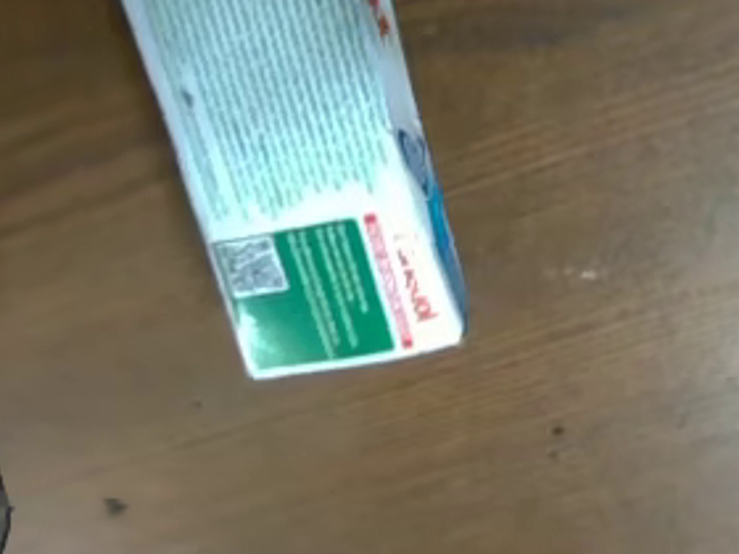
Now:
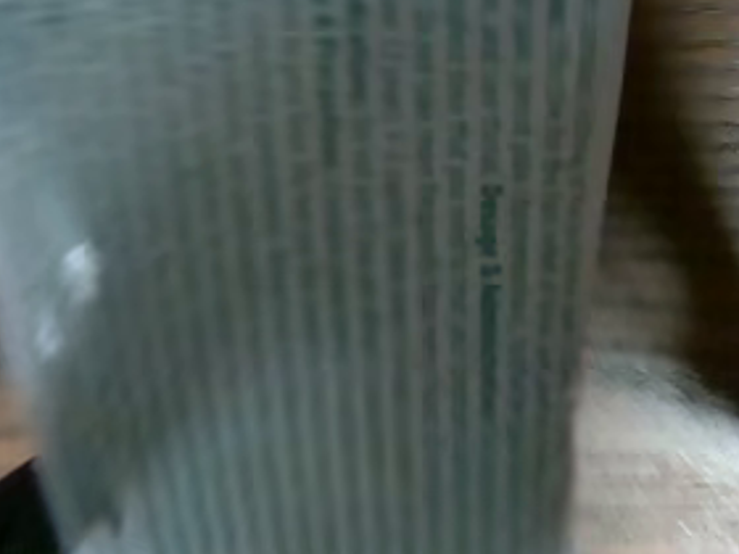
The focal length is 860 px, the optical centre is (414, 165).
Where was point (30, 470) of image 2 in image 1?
on the gripper
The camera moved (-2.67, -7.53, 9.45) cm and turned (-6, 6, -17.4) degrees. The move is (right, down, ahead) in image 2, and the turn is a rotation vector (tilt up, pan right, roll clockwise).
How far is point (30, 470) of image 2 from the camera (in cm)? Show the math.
Match in image 1: it moves with the camera, so can't triangulate
Depth: about 8.0 cm
